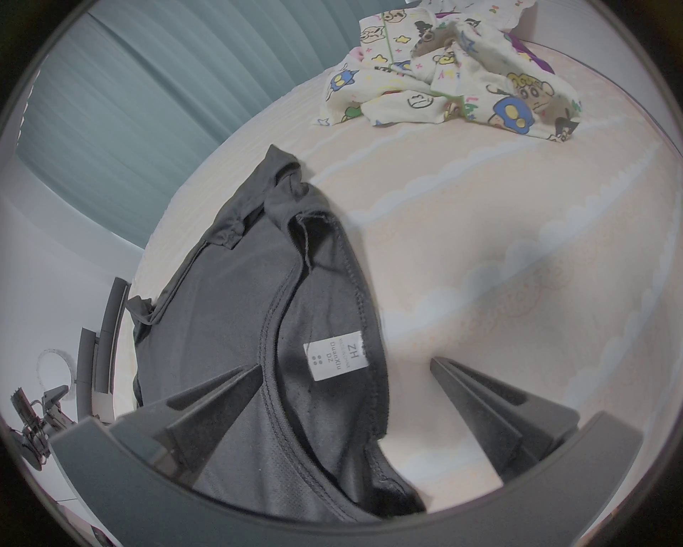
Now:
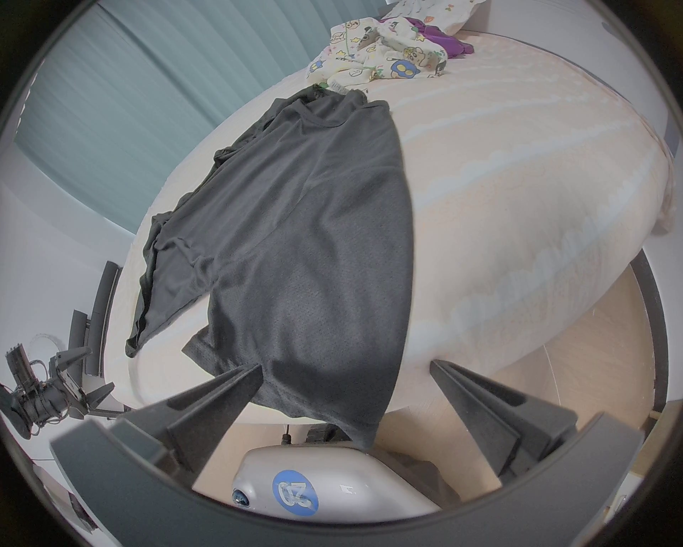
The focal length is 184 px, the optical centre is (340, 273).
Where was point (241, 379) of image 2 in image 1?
on the gripper
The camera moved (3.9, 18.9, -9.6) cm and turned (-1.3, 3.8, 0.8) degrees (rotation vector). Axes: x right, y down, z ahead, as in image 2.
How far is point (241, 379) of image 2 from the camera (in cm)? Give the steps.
Same point in image 1: it moves with the camera, so can't triangulate
Depth by eye ≈ 7.0 cm
